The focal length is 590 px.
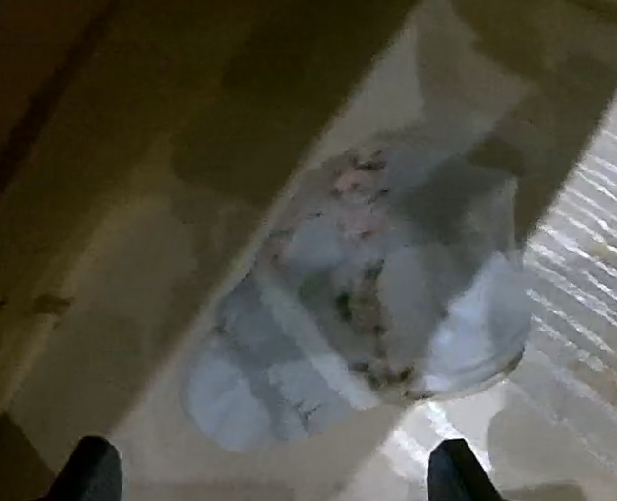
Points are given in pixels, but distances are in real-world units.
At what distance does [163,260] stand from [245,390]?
0.061 m

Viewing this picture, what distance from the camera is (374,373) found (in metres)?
0.177

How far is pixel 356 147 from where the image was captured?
0.201 metres

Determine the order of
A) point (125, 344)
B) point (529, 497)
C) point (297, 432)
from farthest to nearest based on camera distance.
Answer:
point (125, 344) → point (297, 432) → point (529, 497)

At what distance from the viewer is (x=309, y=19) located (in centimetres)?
22.4

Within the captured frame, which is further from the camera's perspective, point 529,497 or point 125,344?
point 125,344

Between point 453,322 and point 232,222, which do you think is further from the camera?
point 232,222

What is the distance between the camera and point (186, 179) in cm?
22.5

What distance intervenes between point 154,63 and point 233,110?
1.46 inches

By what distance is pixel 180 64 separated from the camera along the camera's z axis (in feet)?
0.742

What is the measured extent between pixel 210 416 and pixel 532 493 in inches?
4.32

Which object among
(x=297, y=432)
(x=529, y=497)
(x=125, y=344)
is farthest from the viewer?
(x=125, y=344)

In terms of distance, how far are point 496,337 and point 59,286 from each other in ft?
0.577

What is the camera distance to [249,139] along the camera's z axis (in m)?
0.219

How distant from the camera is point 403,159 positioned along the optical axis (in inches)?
7.56

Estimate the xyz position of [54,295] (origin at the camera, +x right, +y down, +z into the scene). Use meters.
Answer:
(-0.108, 0.019, 0.233)

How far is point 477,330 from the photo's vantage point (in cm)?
16.9

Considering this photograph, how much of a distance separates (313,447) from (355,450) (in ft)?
0.046

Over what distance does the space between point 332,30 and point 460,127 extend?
6.8 centimetres

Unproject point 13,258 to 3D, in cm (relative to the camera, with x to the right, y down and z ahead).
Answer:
(-11.7, 0.2, 21.2)

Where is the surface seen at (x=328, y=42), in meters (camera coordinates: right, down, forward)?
(0.008, -0.081, 0.218)

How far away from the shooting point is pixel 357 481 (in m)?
0.171

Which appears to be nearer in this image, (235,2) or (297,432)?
(297,432)
